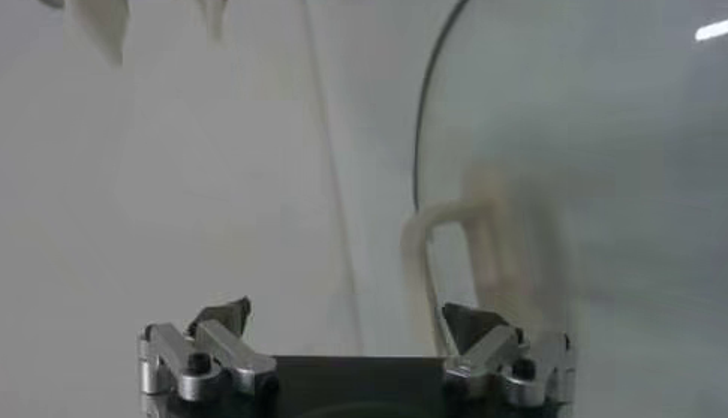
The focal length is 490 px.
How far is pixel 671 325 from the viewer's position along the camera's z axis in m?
0.192

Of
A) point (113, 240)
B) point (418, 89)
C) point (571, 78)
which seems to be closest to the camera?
point (571, 78)

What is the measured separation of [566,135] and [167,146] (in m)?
0.465

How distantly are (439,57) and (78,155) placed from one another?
1.427 ft

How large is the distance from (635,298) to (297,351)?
475mm

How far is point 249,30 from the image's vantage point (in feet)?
1.861

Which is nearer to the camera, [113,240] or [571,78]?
[571,78]

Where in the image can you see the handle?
(484, 249)

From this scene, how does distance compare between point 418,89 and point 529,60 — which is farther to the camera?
point 418,89

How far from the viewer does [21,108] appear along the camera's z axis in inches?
20.14

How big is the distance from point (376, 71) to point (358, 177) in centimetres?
13.9

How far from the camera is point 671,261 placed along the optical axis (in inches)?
7.28

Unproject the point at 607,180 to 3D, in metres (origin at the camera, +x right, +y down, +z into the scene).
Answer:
(0.097, -0.012, 0.202)

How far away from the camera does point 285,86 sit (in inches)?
22.98

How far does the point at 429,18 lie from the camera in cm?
30.6

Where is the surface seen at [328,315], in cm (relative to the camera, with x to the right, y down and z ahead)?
(-4.5, 13.3, 62.2)

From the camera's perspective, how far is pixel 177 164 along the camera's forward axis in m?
0.560

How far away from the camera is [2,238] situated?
51.9 centimetres
